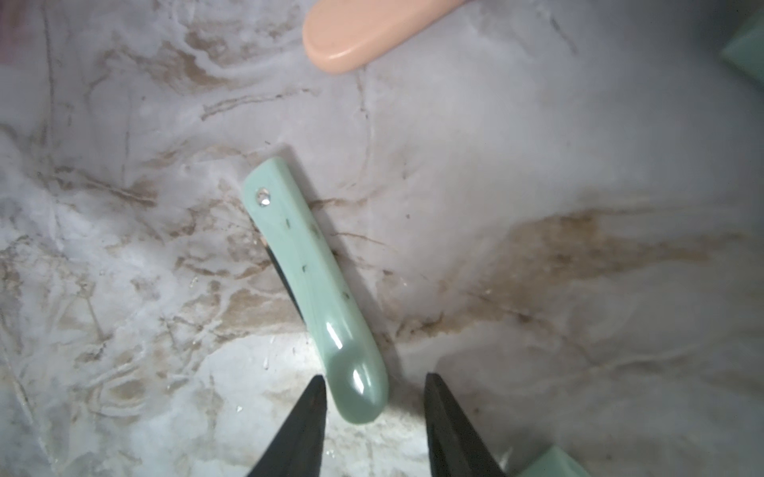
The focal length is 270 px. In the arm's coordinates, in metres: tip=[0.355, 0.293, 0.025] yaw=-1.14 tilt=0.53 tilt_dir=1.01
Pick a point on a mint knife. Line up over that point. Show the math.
Mint knife: at (313, 281)
Where the gripper would land: (377, 389)
Gap right in the image ≈ -0.024 m
Gap up in the image ≈ 0.035 m
Image right, in the arm's axes = (cos(yaw), sin(yaw)) = (cos(-1.14), sin(-1.14)) = (0.418, -0.909)
Image up, in the arm's axes = (-sin(yaw), cos(yaw)) = (0.909, 0.418)
Move = gap right × image right + gap up × image up = -0.024 × (0.418, -0.909) + 0.035 × (0.909, 0.418) = (0.022, 0.036) m
Target = tip + move = (0.355, 0.293) + (0.022, 0.036) = (0.377, 0.329) m
Distance to move = √(0.022² + 0.036²) = 0.042 m
Already lined up (within 0.02 m)? 0.042 ≥ 0.02, so no
